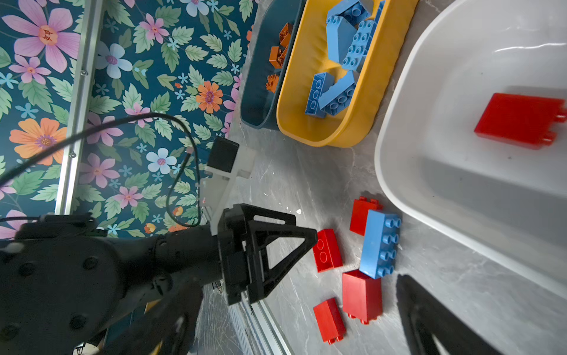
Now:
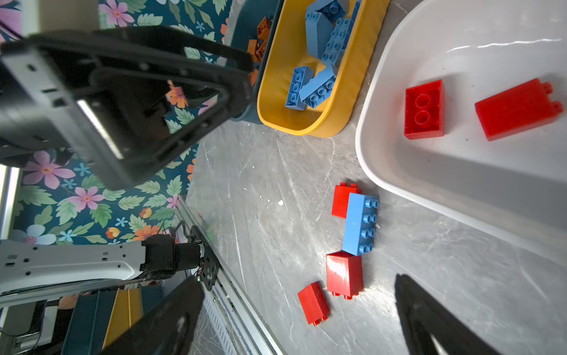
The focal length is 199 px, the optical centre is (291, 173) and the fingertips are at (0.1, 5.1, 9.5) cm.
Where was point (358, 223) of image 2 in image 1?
[377, 243]
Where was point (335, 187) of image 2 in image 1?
[354, 201]
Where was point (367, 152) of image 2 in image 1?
[387, 169]
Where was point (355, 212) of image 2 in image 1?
[374, 231]
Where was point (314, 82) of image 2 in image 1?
[335, 89]
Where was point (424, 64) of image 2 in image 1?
[459, 68]
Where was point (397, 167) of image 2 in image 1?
[421, 185]
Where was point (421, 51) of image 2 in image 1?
[456, 54]
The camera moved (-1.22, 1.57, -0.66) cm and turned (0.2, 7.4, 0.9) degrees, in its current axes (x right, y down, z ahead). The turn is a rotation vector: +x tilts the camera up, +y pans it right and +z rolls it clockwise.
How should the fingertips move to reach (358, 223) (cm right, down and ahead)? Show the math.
Match in image 1: (377, 243)
Lens distortion: small
Corrected for the turn = (377, 243) rotated by (-0.2, -7.4, -0.9) degrees = (349, 239)
Shift in y = 239 - 223 = 16 px
Pixels from centre = 239 - 173 = 66 px
Depth = (focal length * move down - pixels from centre * move ahead) / shift = (199 * 1.57 - 66 * (-0.66)) / 16 = (312.43 - (-43.56)) / 16 = 355.99 / 16 = 22.2 cm
Right of the camera ~ 7.5 cm
Down from the camera ~ 5.2 cm
From the fingertips = (right, down, depth) - fingertips = (7.5, 5.2, 22.2) - (0.1, 5.1, 9.5) = (7.4, 0.1, 12.7) cm
Is that point where the fingertips would close? no
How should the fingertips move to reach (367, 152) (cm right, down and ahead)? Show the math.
Match in image 1: (387, 169)
Lens distortion: small, but non-square pixels can throw off triangulation
Depth ~ 20.0 cm
Right of the camera ~ 7.6 cm
Down from the camera ~ -1.9 cm
From the fingertips = (right, down, depth) - fingertips = (7.6, -1.9, 20.0) - (0.1, 5.1, 9.5) = (7.5, -7.0, 10.5) cm
Is that point where the fingertips would close? no
